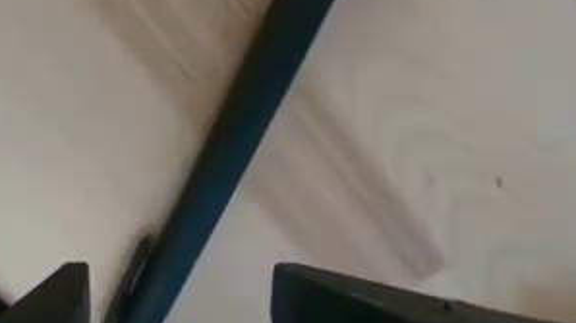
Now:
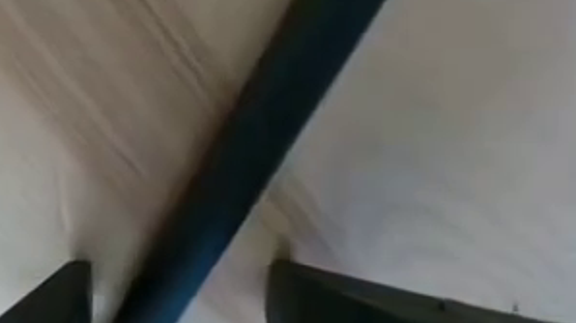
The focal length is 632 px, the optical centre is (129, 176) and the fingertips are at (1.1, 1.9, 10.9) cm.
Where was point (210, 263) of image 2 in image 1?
[248, 157]
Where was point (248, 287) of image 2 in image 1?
[282, 165]
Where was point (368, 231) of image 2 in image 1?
[374, 116]
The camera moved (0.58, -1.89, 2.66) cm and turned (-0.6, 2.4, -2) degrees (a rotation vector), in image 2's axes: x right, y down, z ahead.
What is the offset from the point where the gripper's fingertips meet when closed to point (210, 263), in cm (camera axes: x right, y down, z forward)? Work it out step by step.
Match in image 1: (248, 157)
Lens distortion: small
Without the rotation = (248, 157) rotated by (0.6, -2.4, 2) degrees = (222, 154)
Disparity in y = 154 - 263 = -109 px
Pixels from centre = 154 - 176 = -22 px
Depth = (focal length · move down - pixels from centre · move ahead) / disparity = (632 · (-1.89) - (-22) · 2.66) / (-109) = (-1194.48 - (-58.52)) / (-109) = -1135.96 / (-109) = 10.4 cm
Right of the camera = (x - centre x) · depth / focal length = (210 - 129) · 10.4 / 632 = 1.3 cm
Down from the camera = (y - centre y) · depth / focal length = (263 - 176) · 10.4 / 632 = 1.4 cm
From the fingertips = (right, down, depth) - fingertips = (1.3, 1.4, 10.4) - (1.1, 1.9, 10.9) = (0.2, -0.5, -0.5) cm
Would closing now pinch that exact spot? yes
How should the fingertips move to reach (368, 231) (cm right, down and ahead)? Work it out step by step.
Match in image 1: (374, 116)
Lens distortion: small
Without the rotation = (374, 116) rotated by (0.6, -2.4, 2) degrees = (346, 118)
Disparity in y = 118 - 231 = -113 px
Pixels from centre = 118 - 176 = -58 px
Depth = (focal length · move down - pixels from centre · move ahead) / disparity = (632 · (-1.89) - (-58) · 2.66) / (-113) = (-1194.48 - (-154.28)) / (-113) = -1040.2 / (-113) = 9.2 cm
Right of the camera = (x - centre x) · depth / focal length = (368 - 129) · 9.2 / 632 = 3.5 cm
Down from the camera = (y - centre y) · depth / focal length = (231 - 176) · 9.2 / 632 = 0.8 cm
From the fingertips = (right, down, depth) - fingertips = (3.5, 0.8, 9.2) - (1.1, 1.9, 10.9) = (2.4, -1.1, -1.7) cm
Would closing now pinch that exact spot? maybe
